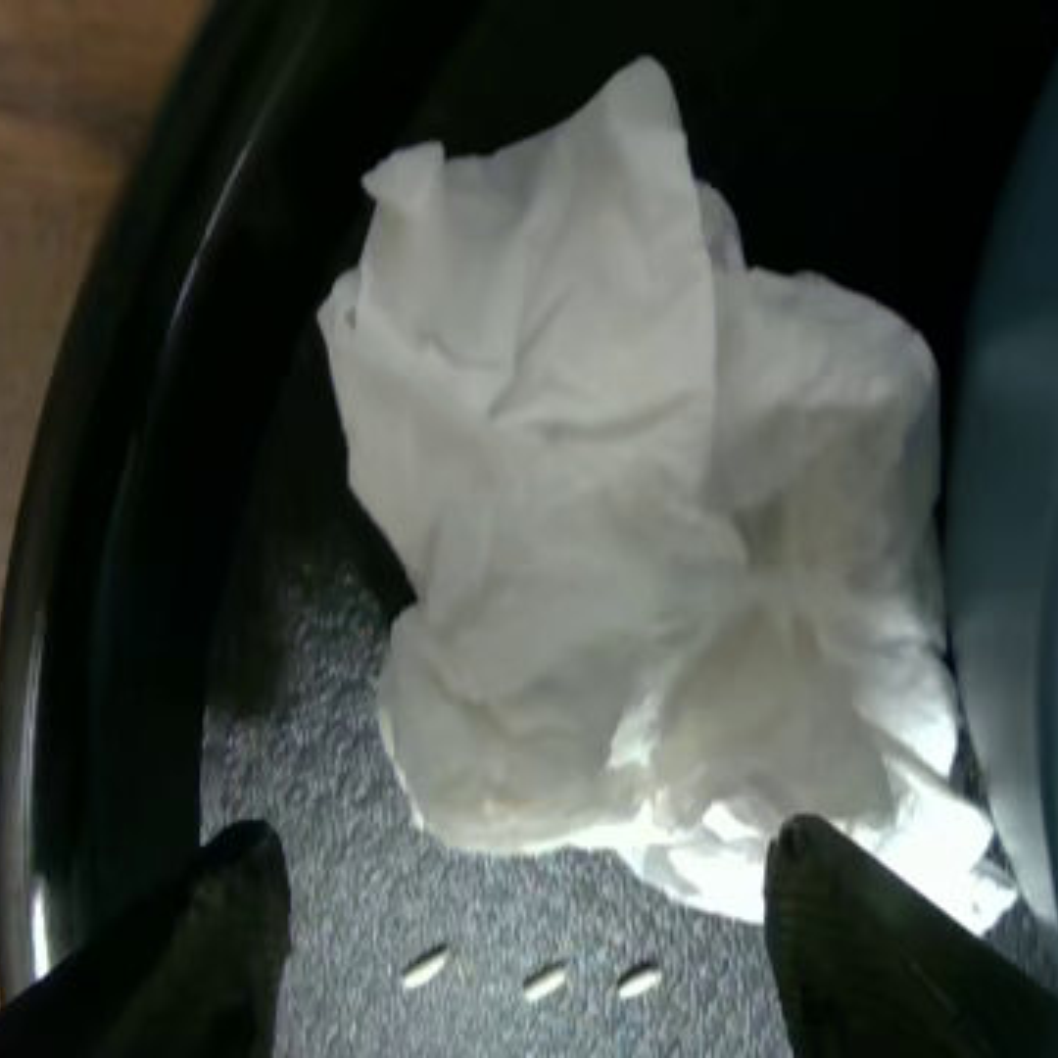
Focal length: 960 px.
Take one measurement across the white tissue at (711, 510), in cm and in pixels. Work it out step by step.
Physical size ≈ 5.2 cm
Edge pixels: (402, 557), (937, 476)
Size in pixels = sqrt((937 - 402)^2 + (557 - 476)^2) = 541 px
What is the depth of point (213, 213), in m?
0.086
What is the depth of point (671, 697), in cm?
9.0
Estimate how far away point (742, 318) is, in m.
0.085
